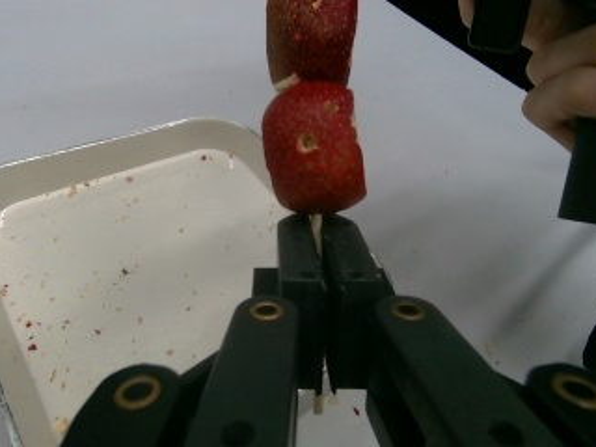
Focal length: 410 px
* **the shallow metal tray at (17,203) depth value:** 177 mm
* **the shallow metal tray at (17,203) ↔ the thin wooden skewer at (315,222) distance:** 155 mm
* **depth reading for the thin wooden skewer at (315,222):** 97 mm
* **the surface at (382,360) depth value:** 71 mm
